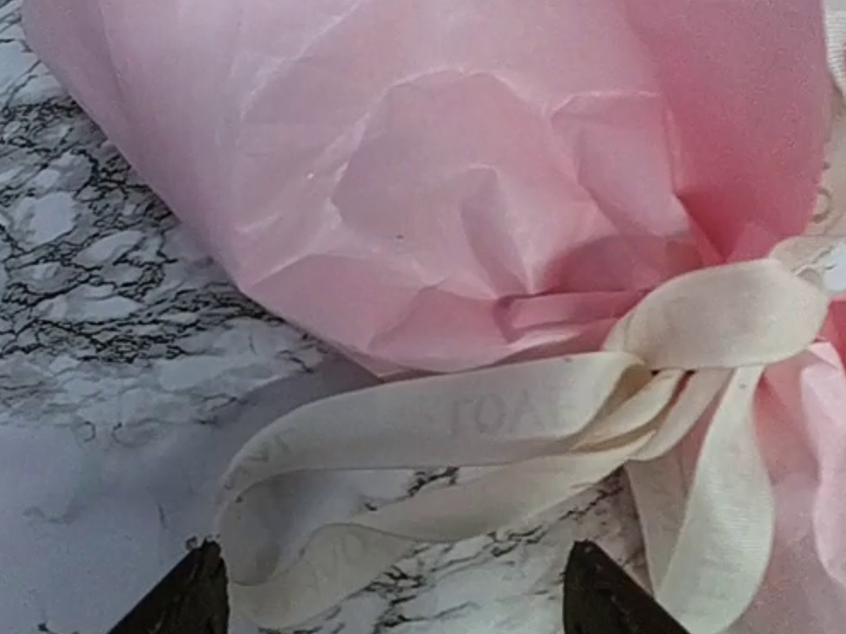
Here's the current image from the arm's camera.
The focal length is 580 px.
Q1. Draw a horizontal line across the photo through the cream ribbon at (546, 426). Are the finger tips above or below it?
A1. below

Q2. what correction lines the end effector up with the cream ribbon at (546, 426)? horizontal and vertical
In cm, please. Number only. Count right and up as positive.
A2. [3.4, 0.5]

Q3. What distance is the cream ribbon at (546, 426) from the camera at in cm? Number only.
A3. 12.3

